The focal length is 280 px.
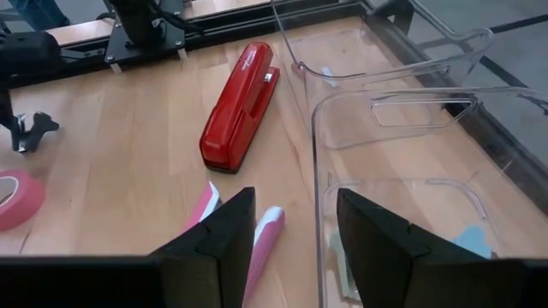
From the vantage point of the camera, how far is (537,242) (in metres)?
0.23

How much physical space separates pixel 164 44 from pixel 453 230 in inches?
17.54

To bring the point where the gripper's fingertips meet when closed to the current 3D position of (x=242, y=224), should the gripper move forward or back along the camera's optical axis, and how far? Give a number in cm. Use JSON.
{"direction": "back", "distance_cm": 3.1}

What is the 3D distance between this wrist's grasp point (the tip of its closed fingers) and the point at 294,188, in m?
0.17

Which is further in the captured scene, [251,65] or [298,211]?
[251,65]

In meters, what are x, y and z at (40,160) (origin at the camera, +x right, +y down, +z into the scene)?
(-0.286, 0.009, 0.338)

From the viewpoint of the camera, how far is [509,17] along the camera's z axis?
1829 mm

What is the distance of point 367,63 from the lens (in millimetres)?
392

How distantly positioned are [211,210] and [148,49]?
311mm

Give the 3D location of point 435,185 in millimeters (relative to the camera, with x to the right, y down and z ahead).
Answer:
(158, 31, 269)

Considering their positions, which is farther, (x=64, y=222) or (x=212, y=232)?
(x=64, y=222)

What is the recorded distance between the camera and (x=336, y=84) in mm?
372

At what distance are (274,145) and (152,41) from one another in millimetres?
279

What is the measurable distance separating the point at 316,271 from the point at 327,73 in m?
0.27

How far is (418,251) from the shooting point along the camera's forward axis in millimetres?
60

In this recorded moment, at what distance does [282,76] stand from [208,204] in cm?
22.5

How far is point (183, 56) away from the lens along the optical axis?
1.446 ft

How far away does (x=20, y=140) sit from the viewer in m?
0.34

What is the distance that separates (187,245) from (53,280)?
30 millimetres

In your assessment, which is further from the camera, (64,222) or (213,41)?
(213,41)

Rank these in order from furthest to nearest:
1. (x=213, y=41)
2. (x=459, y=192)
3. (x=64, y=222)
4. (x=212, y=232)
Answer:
(x=213, y=41) > (x=64, y=222) > (x=459, y=192) > (x=212, y=232)

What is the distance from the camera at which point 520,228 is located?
236 millimetres

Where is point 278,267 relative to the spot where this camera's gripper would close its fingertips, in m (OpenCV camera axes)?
(-0.005, 0.079, 0.127)

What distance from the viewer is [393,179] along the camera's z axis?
0.909ft

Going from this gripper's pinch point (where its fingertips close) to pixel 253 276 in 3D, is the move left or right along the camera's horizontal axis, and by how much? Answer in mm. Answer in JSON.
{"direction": "left", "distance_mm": 26}

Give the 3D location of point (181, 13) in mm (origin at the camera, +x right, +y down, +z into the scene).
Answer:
(-164, -253, 499)

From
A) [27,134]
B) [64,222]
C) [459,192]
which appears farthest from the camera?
[27,134]
